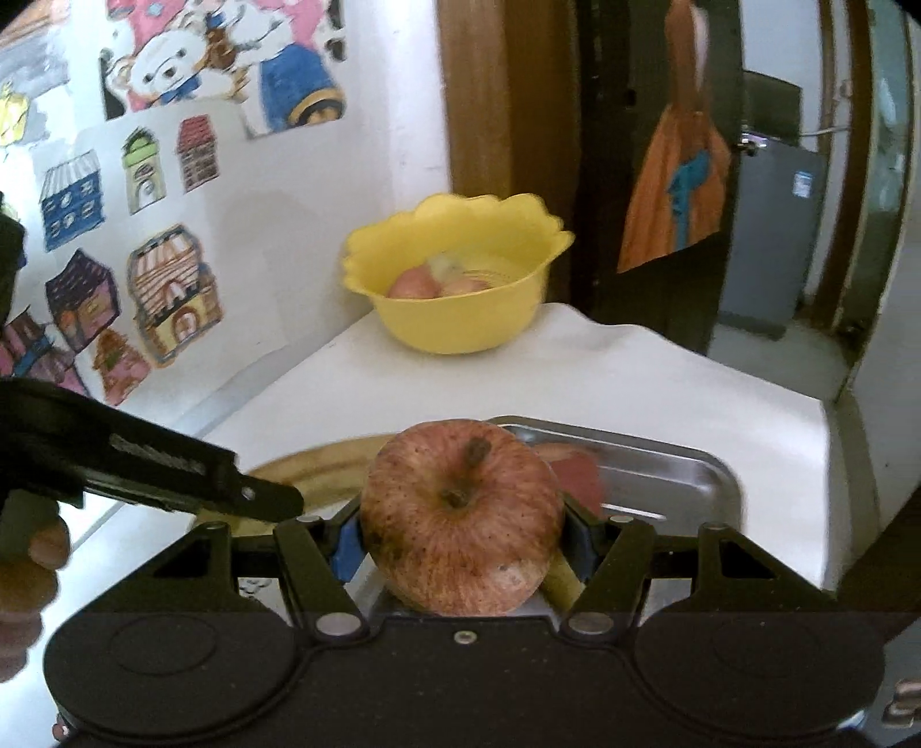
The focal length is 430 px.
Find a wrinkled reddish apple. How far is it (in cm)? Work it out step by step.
Position in the image: (461, 507)
Opposite edges: (361, 518), (563, 518)
Size in pixels = 563 − 361 = 202 px
True size ≈ 5.2 cm
Distance = focal length × true size ÷ size in pixels = 430 × 5.2 ÷ 202 = 11.1 cm
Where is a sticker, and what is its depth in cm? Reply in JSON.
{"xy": [171, 281], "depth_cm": 28.1}
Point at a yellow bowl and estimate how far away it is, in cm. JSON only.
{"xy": [510, 240], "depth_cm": 44.0}
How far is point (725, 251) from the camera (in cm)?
112.8
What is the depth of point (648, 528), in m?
0.086
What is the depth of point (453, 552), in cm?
9.6
